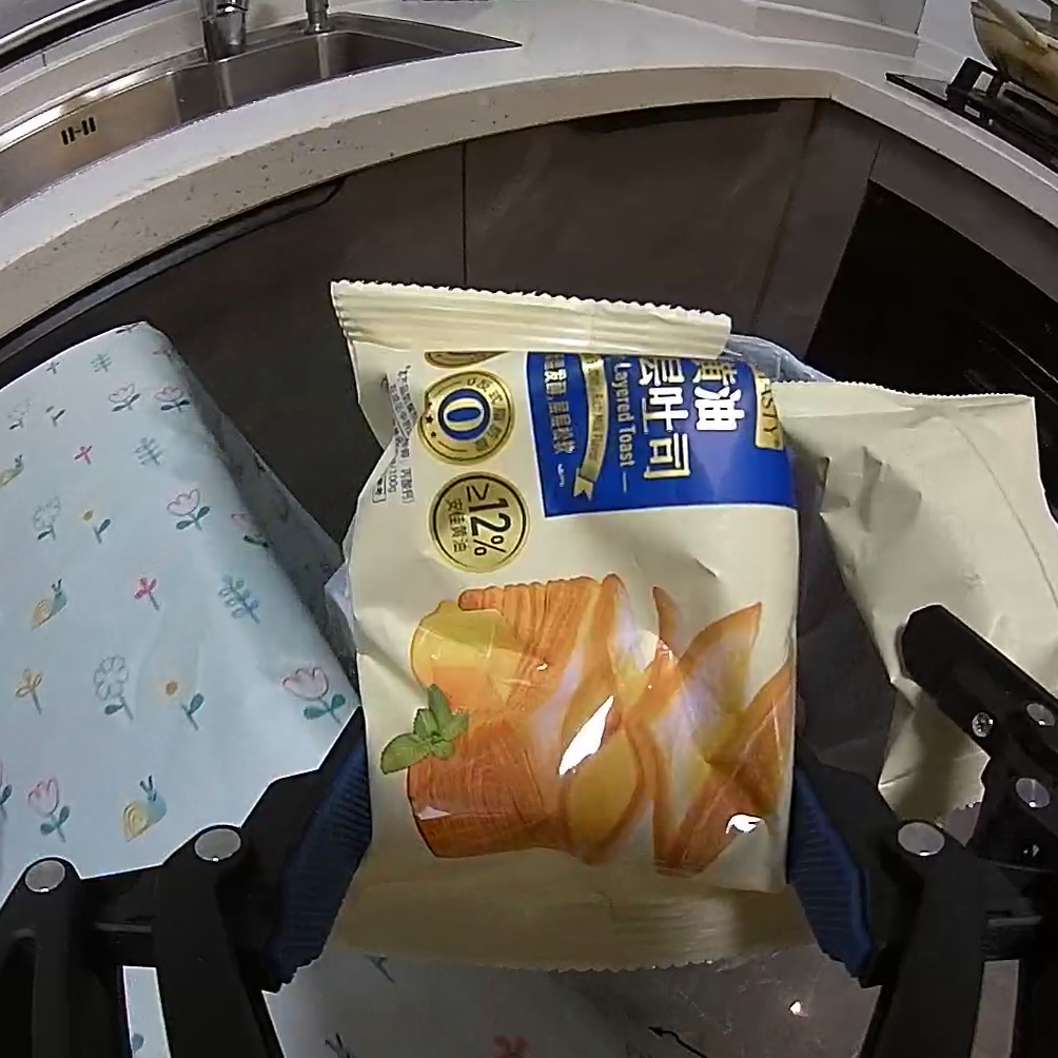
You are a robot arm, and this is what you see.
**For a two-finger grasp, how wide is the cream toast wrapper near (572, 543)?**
roughly 6.7 cm

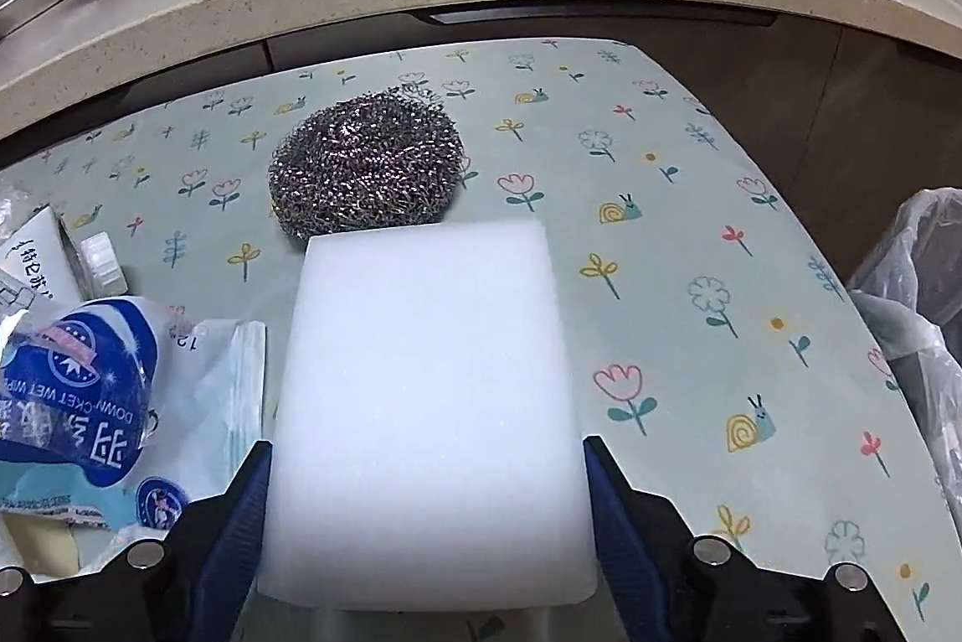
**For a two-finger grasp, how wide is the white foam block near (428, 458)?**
roughly 6.6 cm

